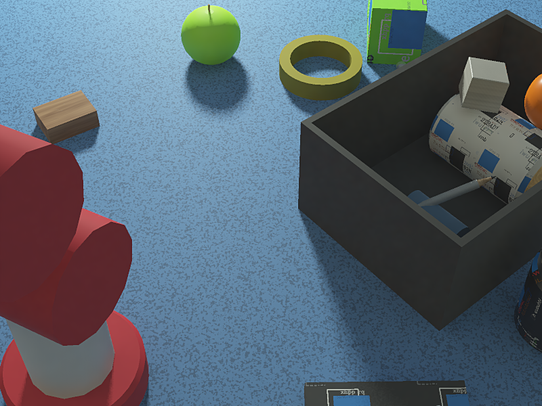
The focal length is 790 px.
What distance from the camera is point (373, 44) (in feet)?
3.244

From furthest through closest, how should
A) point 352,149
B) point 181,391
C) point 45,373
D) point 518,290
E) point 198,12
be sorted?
point 198,12 > point 352,149 > point 518,290 > point 181,391 > point 45,373

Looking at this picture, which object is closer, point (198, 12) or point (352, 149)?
point (352, 149)

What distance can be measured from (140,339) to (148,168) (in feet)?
0.819

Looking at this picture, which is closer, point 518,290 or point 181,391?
point 181,391

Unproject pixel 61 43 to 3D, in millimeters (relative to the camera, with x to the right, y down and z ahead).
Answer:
(-275, -209, 1042)

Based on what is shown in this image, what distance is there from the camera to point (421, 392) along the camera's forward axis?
67.1 centimetres

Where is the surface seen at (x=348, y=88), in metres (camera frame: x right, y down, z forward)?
(0.094, -0.139, 0.961)

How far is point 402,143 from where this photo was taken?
88.9 centimetres

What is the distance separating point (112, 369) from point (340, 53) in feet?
1.710

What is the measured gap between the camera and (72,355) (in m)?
0.607

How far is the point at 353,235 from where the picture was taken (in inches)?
30.41

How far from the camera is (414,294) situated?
73.6 cm

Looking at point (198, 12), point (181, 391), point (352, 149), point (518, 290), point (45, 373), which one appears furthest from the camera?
point (198, 12)

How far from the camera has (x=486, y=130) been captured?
0.804m

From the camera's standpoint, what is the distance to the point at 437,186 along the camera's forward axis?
0.855m

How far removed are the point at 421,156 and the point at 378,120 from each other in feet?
0.294

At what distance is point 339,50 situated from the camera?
3.289ft

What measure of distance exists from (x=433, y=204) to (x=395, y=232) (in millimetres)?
100

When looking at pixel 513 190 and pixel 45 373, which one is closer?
pixel 45 373

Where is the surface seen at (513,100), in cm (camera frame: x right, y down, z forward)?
(28.2, -12.0, 92.7)

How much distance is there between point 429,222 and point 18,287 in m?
0.350

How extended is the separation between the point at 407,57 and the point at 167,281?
17.27 inches
